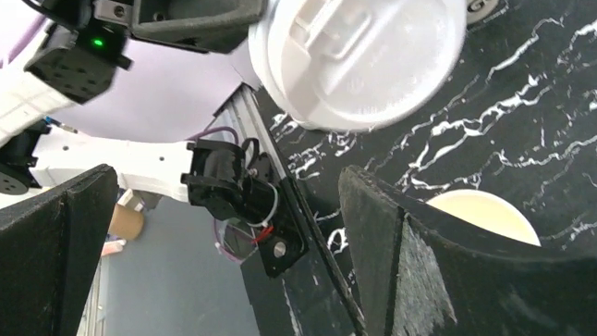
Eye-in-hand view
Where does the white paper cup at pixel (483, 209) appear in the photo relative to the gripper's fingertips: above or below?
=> The white paper cup at pixel (483, 209) appears below the gripper's fingertips in the photo.
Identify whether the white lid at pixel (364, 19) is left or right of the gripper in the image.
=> The answer is right.
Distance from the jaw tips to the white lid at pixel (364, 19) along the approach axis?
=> 5 centimetres more.
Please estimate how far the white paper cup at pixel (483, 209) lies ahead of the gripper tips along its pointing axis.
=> Something like 4 centimetres.
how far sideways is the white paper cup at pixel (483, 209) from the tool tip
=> My estimate is 17 centimetres right.
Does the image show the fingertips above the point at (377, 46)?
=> No.
